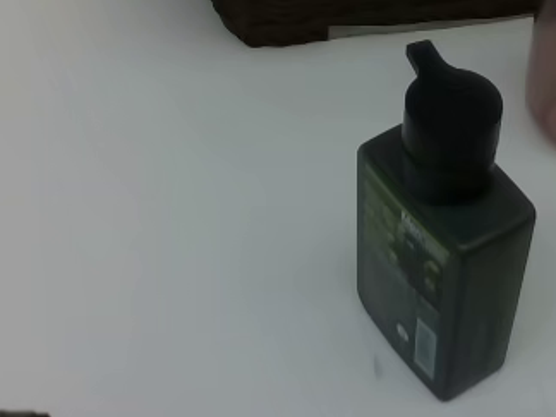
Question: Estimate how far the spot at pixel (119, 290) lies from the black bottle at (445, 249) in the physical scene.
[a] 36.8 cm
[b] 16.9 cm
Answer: b

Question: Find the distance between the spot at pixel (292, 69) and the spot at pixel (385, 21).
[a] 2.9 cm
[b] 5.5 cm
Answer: b

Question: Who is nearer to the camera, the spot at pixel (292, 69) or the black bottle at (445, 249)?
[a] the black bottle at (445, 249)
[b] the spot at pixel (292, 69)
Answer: a

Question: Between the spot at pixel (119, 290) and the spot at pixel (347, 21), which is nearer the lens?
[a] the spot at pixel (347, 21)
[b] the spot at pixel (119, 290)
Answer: b

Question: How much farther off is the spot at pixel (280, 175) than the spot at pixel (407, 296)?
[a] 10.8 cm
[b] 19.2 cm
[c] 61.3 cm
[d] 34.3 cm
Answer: a

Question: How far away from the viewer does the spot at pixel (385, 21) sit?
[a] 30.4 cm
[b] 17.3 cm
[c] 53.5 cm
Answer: c

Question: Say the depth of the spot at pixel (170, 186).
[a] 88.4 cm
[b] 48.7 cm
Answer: b

